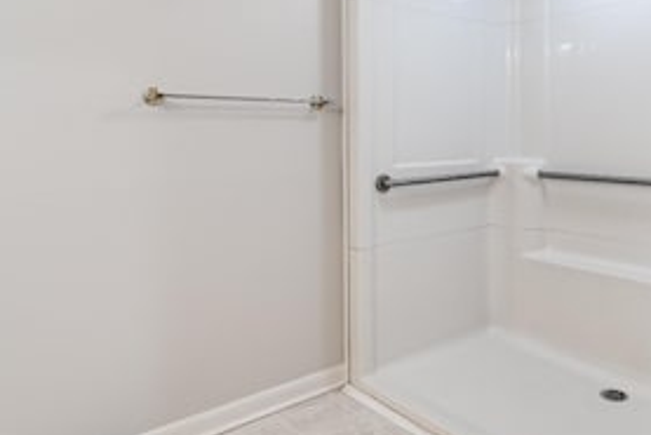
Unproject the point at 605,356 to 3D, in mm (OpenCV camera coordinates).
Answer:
(1328, 654, 2474)

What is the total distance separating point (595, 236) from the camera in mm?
2536

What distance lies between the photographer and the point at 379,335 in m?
2.60

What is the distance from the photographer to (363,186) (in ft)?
7.99

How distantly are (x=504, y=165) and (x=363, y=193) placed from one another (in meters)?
1.00

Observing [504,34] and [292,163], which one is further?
[504,34]

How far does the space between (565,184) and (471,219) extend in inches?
21.9

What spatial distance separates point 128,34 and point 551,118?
1.96 meters

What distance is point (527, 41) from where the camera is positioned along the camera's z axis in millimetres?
2776

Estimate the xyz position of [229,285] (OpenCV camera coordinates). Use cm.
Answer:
(-31, 23, 233)

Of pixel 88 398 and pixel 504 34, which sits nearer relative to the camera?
pixel 88 398

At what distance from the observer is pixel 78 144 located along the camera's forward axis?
201 centimetres

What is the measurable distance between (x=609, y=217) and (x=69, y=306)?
2180 mm

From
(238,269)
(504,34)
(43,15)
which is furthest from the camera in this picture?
(504,34)

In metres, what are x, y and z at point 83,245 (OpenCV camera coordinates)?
(-0.72, 0.06, 2.07)

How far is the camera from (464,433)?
2078 millimetres

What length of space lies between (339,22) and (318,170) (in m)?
0.66

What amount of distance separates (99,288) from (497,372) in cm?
170

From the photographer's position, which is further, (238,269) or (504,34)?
(504,34)

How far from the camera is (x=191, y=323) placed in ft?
7.51

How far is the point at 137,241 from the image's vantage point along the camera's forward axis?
2146 mm

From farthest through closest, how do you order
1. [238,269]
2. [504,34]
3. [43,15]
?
[504,34] > [238,269] > [43,15]

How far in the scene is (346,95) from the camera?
242 cm
